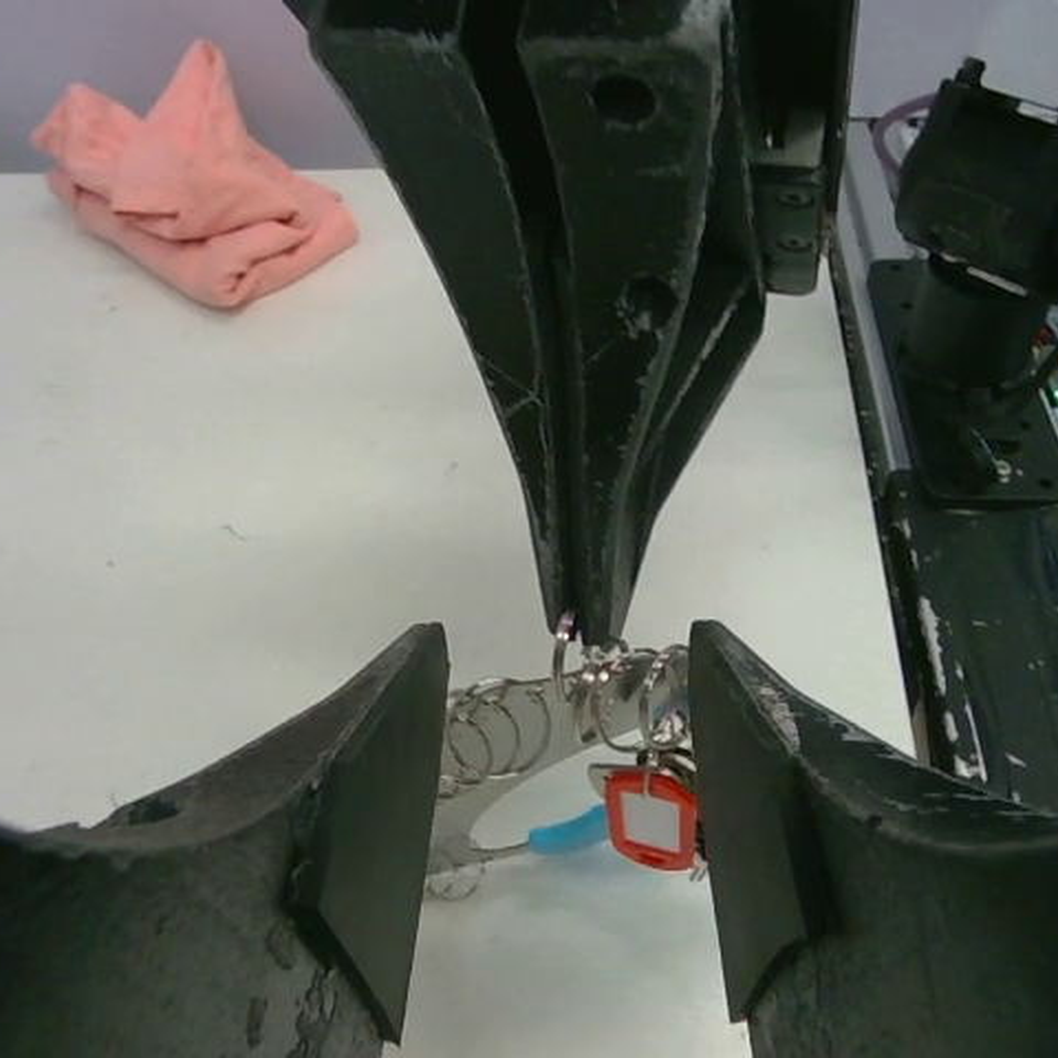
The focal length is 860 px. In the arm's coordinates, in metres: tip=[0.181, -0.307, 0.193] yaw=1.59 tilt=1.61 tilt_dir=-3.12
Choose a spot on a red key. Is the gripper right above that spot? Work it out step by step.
Red key: at (649, 805)
Where the gripper would land: (620, 950)
Offset right in the image ≈ 0.013 m
Offset up in the image ≈ -0.002 m
Image right, in the arm's axes = (cos(yaw), sin(yaw)) = (cos(1.59), sin(1.59)) = (-0.019, 1.000)
Image up, in the arm's axes = (-sin(yaw), cos(yaw)) = (-1.000, -0.019)
Move = offset right × image right + offset up × image up = 0.013 × (-0.019, 1.000) + (-0.002) × (-1.000, -0.019) = (0.002, 0.013) m
New position = tip + move = (0.181, -0.307) + (0.002, 0.013) = (0.183, -0.294) m
Distance to move = √(0.002² + 0.013²) = 0.013 m
Lined up (within 0.02 m)? 0.013 < 0.02, so yes
